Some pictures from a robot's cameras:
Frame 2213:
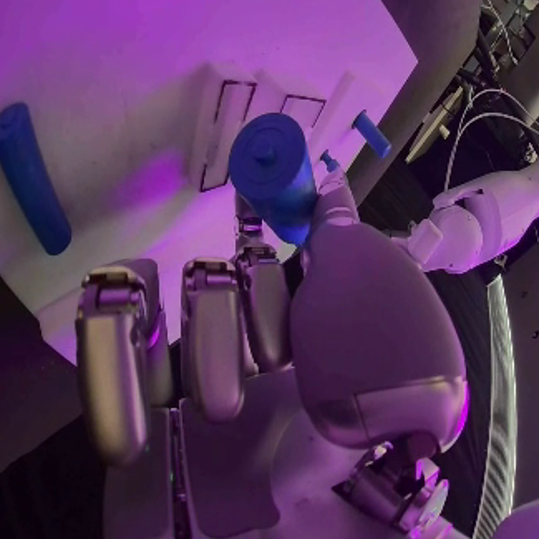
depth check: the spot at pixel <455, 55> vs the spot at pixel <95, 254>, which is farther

The spot at pixel <455, 55> is the more distant one.

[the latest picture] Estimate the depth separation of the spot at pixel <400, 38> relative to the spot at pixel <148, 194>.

3.3 centimetres, approximately.

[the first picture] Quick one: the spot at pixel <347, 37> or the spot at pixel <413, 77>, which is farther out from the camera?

The spot at pixel <413, 77> is the more distant one.

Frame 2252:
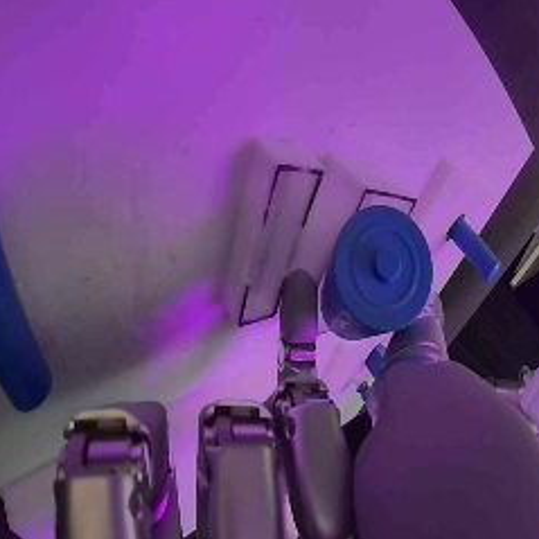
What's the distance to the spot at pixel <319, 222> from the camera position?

Maybe 10.8 centimetres.

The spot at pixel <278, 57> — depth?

That's 8.2 centimetres.

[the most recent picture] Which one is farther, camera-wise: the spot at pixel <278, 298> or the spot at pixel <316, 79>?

The spot at pixel <278, 298>, it's more distant.

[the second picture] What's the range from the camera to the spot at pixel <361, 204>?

The camera is 10.5 centimetres from the spot at pixel <361, 204>.

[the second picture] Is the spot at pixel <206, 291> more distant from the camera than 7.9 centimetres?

yes

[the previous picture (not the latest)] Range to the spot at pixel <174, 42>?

6.1 centimetres.

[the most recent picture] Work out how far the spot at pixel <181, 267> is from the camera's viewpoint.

Depth: 10.3 centimetres.

